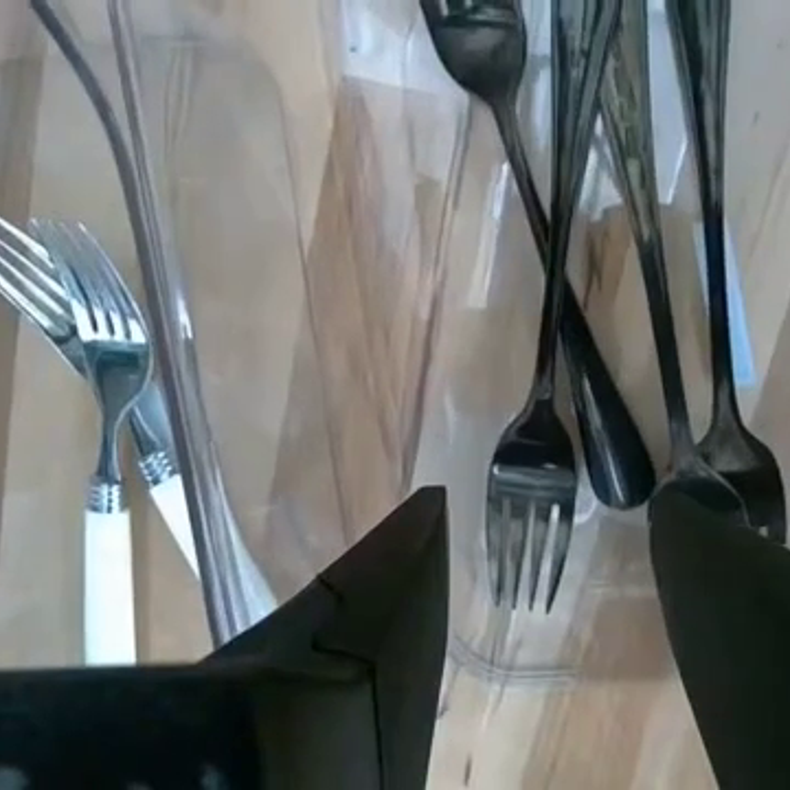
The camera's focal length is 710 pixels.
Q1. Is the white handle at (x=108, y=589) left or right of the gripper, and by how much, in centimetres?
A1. 13.9 left

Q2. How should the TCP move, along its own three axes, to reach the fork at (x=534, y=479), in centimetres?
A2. 0.1 left, 3.6 down, 8.2 forward

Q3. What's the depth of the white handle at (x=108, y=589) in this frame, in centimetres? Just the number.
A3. 23.1

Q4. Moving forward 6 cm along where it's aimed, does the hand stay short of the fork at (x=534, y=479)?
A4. Yes

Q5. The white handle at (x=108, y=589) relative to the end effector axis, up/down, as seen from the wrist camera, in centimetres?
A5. 8.6 down

